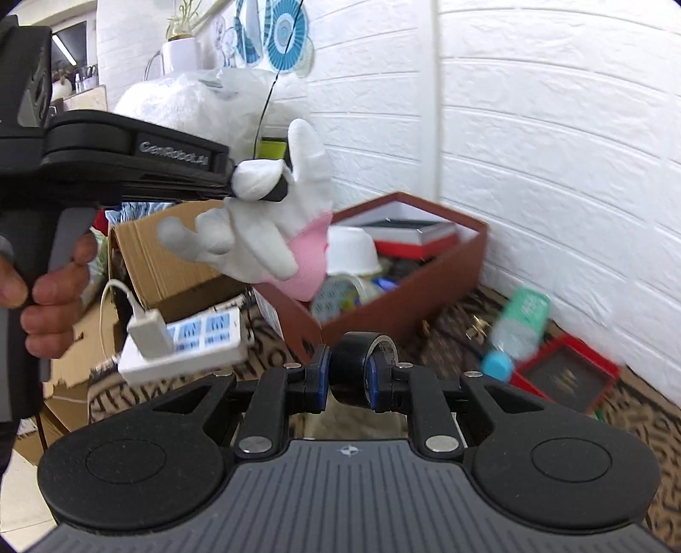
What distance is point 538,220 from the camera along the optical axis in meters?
0.368

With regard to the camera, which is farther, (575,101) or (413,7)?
(413,7)

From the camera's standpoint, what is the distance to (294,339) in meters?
0.355

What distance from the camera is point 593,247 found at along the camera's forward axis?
1.025 feet

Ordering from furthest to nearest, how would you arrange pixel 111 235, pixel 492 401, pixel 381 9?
pixel 111 235
pixel 381 9
pixel 492 401

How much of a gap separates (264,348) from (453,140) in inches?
15.66

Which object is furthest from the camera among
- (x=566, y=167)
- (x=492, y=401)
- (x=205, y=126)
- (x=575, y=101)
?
(x=205, y=126)

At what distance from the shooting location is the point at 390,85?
0.470m

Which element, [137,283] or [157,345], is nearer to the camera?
[157,345]

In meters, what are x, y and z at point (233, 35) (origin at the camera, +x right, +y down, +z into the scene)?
(-0.398, -0.823, 0.815)

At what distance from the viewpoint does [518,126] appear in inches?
13.22

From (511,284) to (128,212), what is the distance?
2.243 ft

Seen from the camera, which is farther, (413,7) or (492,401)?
(413,7)

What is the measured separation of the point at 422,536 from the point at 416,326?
1.167ft

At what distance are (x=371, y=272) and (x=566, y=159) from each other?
0.938 ft

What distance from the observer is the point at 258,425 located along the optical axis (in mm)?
62

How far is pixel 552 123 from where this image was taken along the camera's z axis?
0.296m

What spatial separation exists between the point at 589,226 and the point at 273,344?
0.435 m

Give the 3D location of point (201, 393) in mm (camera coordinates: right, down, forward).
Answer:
(-40, 32, 76)

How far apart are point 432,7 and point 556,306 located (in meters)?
0.471

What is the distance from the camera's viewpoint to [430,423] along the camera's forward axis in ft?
0.210

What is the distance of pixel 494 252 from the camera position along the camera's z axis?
0.447 m

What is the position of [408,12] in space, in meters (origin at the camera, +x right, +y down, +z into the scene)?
(0.093, -0.411, 0.369)
